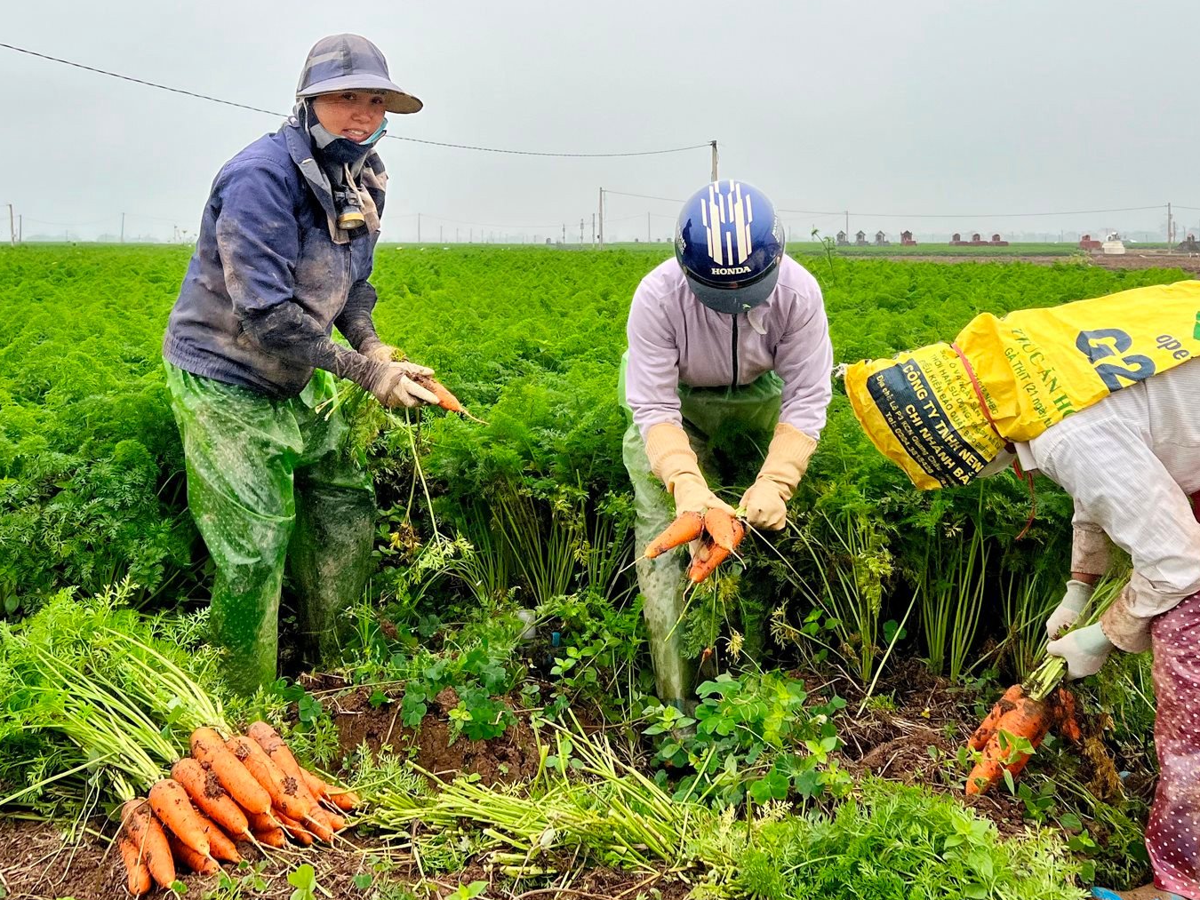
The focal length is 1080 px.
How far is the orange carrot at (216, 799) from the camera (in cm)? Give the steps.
Endpoints: (185, 758), (250, 841)
Actual size ~ 27.9 cm
Size in the image = sqrt((250 - 185)**2 + (841 - 758)**2) = 105 px
Distance from the camera = focal length * actual size / size in the image = 1080 * 27.9 / 105 = 287.0 cm
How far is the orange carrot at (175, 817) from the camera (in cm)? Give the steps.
Endpoints: (159, 780), (203, 856)
Actual size ~ 22.4 cm
Size in the image = sqrt((203 - 159)**2 + (856 - 780)**2) = 88 px
Distance from the camera = focal length * actual size / size in the image = 1080 * 22.4 / 88 = 274.9 cm
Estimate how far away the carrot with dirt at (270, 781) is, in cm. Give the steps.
Endpoints: (238, 736), (302, 820)
Actual size ~ 29.3 cm
Size in the image = sqrt((302 - 238)**2 + (820 - 736)**2) = 106 px
Distance from the camera = focal length * actual size / size in the image = 1080 * 29.3 / 106 = 298.5 cm
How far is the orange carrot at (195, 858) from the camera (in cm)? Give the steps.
Endpoints: (168, 838), (221, 868)
Actual size ~ 15.5 cm
Size in the image = sqrt((221 - 168)**2 + (868 - 838)**2) = 61 px
Distance from the camera = focal length * actual size / size in the image = 1080 * 15.5 / 61 = 274.4 cm
